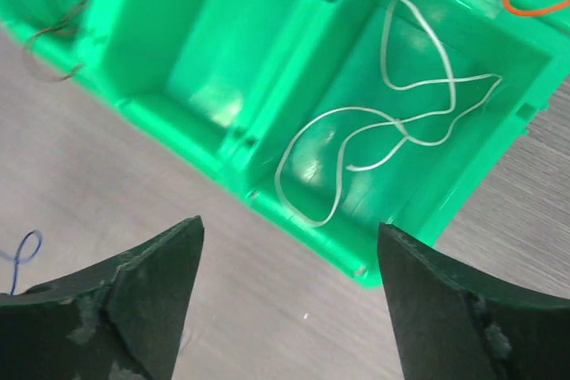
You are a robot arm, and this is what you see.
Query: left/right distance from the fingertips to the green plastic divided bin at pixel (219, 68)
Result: 5.9 cm to the left
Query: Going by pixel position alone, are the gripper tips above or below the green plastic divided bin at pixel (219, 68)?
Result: below
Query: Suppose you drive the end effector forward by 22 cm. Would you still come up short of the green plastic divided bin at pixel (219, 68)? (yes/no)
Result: no
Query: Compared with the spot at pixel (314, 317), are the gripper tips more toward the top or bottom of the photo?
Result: top
